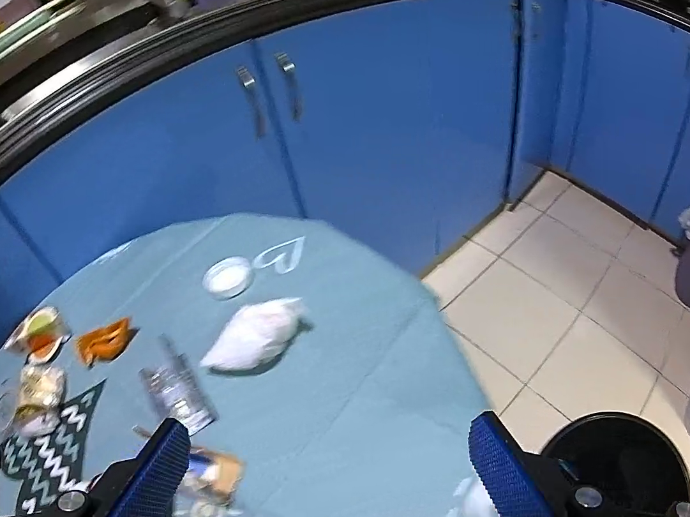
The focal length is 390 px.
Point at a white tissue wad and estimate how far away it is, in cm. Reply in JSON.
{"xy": [256, 334], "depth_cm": 27.6}
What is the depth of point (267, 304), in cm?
28.6
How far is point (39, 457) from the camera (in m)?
0.265
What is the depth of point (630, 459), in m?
0.351
